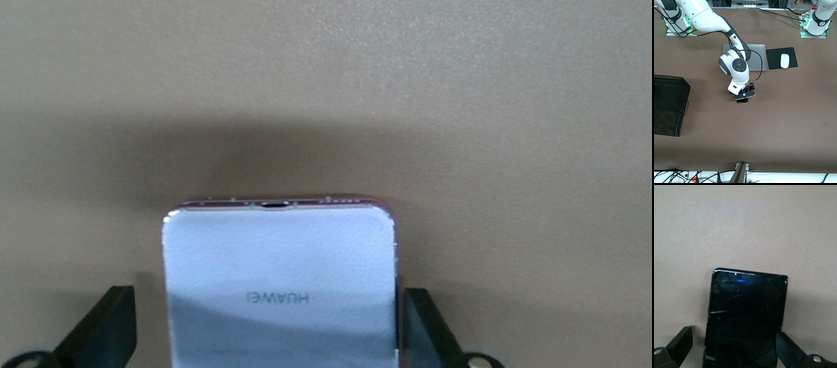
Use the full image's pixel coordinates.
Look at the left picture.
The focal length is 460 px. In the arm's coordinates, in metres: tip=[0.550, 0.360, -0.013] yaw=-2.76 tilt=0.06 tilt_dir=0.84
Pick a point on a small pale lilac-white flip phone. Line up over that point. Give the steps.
Small pale lilac-white flip phone: pixel (283, 303)
Going straight down, the gripper lands at: (268, 299)
Error right in the image ≈ 0.008 m
Error up in the image ≈ 0.010 m
Image right, in the arm's axes = (cos(yaw), sin(yaw)) = (cos(-2.76), sin(-2.76)) = (-0.928, -0.372)
Image up, in the arm's axes = (-sin(yaw), cos(yaw)) = (0.372, -0.928)
Move = error right × image right + error up × image up = 0.008 × (-0.928, -0.372) + 0.010 × (0.372, -0.928) = (-0.004, -0.012) m
Target = tip + move = (0.550, 0.360) + (-0.004, -0.012) = (0.546, 0.348) m
Length of the move = √((-0.004)² + (-0.012)²) = 0.013 m
Lined up already (within 0.02 m)? 0.013 < 0.02, so yes
